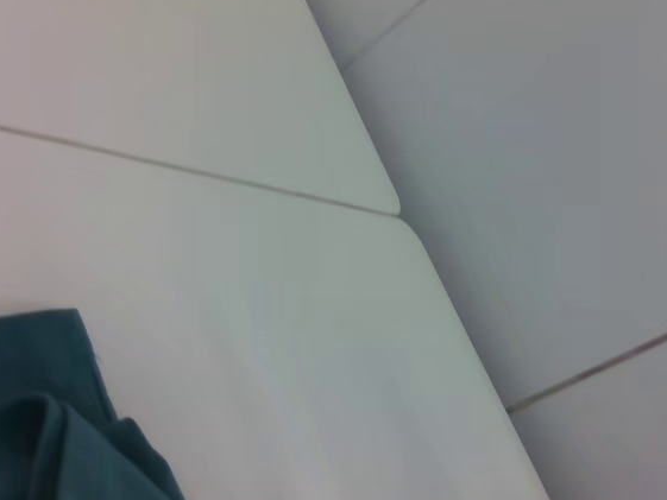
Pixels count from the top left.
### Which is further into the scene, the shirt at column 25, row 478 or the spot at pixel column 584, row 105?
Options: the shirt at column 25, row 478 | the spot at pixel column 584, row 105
the spot at pixel column 584, row 105

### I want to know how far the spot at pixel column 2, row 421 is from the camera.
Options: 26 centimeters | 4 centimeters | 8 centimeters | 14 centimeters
26 centimeters

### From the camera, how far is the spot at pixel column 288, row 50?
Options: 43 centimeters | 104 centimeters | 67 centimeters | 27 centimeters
67 centimeters

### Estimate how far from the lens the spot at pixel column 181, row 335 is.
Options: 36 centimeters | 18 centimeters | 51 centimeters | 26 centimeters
36 centimeters

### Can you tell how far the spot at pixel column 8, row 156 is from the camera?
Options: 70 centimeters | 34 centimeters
34 centimeters

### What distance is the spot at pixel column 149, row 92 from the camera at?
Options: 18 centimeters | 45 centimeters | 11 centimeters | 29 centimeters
45 centimeters

